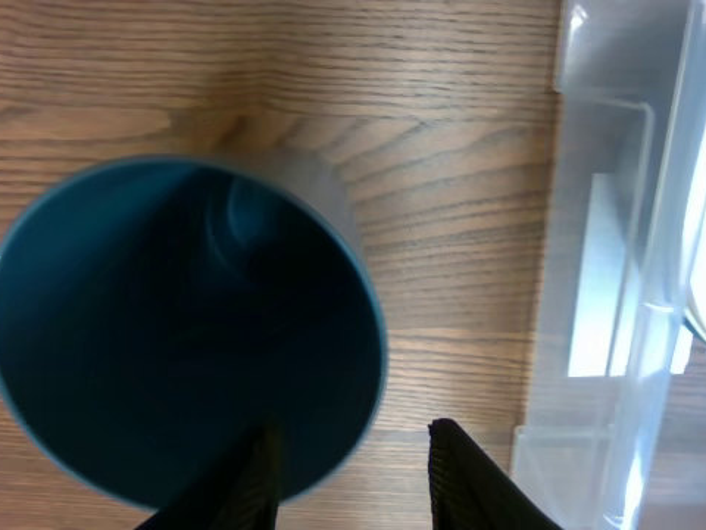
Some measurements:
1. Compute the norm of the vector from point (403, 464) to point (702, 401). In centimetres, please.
Approximately 19.3 cm.
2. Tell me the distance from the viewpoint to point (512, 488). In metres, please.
About 0.065 m from the camera.
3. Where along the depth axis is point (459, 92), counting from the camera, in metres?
0.245 m.
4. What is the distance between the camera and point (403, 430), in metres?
The depth is 0.308 m.
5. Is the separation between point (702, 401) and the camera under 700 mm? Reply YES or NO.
YES
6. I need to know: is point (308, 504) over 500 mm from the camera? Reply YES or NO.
NO
